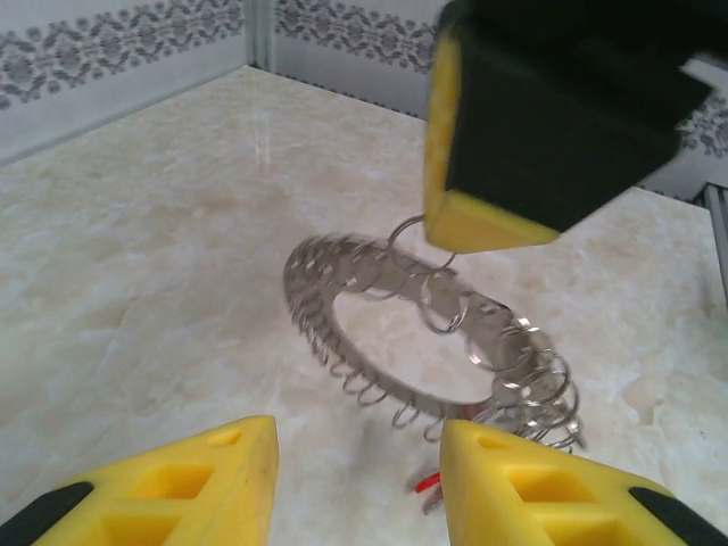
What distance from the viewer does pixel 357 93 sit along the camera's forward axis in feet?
2.518

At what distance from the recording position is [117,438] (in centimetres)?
27.1

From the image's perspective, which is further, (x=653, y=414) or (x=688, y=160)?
(x=688, y=160)

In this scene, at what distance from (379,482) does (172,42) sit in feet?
2.159

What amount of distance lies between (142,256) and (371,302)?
20.3 centimetres

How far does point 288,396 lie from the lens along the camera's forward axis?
0.304m

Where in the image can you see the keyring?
[423,341]

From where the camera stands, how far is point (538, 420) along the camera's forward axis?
0.591 feet

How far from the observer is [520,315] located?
0.382 metres

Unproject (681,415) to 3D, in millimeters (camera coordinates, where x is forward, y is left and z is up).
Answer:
(324, -239, -102)

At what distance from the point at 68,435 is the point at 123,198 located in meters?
0.255

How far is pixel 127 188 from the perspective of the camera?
0.459m

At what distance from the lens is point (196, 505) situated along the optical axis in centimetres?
5.9

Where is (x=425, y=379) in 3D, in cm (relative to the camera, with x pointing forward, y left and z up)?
(32.5, -5.1, -7.4)

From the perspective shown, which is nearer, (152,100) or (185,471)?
(185,471)

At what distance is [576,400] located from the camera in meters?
0.321

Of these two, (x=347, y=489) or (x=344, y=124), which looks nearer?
(x=347, y=489)

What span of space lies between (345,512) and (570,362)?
0.690 ft
